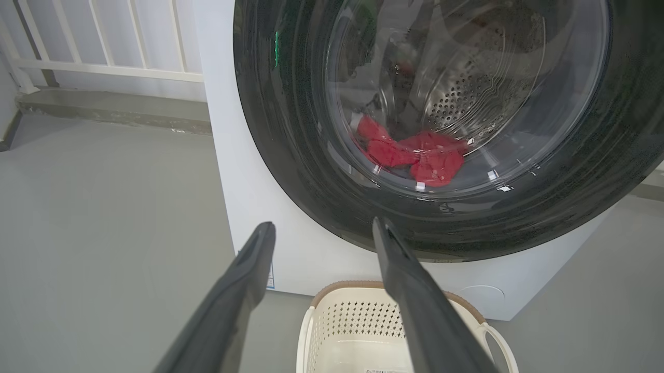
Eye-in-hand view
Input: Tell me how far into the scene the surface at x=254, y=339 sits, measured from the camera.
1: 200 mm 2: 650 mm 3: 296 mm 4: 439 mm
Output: 4
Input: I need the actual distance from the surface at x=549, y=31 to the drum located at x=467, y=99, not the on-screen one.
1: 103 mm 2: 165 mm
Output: 1
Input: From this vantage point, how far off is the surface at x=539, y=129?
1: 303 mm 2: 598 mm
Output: 1
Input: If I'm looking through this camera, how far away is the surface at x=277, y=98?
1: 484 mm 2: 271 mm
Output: 2
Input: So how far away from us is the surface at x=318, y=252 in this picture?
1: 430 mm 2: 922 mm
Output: 1
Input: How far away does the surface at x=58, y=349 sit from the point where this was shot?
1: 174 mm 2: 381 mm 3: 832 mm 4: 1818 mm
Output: 2
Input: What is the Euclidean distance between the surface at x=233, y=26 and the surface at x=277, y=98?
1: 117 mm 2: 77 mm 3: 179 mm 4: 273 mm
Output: 2
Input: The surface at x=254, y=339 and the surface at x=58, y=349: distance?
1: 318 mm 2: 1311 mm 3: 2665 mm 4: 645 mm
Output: 1
